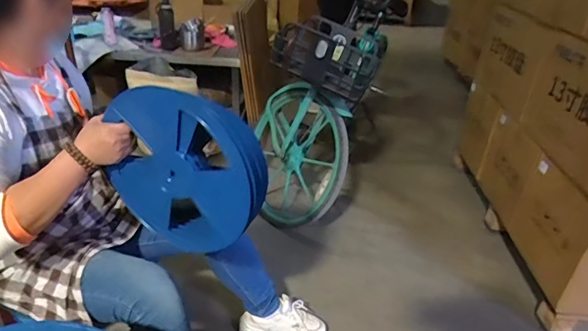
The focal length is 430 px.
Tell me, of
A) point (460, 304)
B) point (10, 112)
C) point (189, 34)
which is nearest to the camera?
point (10, 112)

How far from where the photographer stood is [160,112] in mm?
725

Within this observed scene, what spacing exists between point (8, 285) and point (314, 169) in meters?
1.374

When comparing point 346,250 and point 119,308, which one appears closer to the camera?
point 119,308

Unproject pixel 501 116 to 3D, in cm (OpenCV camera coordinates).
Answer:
(91.6, -21.9, 188.8)

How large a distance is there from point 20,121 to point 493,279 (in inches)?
59.85

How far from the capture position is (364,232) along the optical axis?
1793mm

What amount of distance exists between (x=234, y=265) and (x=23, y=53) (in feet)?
2.157

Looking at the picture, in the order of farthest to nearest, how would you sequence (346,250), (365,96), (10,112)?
(365,96)
(346,250)
(10,112)

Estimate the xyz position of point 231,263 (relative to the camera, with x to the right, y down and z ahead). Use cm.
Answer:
(-15.7, 24.6, 106.8)

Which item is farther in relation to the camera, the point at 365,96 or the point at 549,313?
the point at 365,96

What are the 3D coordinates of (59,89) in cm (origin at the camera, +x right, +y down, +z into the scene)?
(-52.6, -17.0, 95.8)

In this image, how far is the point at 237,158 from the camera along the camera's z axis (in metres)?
0.694

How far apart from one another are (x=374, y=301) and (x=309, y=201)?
0.548 meters

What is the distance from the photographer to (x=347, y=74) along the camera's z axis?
4.790 feet

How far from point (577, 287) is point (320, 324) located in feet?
2.501

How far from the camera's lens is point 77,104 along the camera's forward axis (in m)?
0.993

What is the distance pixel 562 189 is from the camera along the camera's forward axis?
4.597 ft

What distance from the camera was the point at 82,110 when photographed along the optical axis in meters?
0.998

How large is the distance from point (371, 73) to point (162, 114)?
1.054 metres

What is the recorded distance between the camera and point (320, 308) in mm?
1426

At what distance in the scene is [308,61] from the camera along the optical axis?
4.458ft

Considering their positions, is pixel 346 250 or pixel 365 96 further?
pixel 365 96
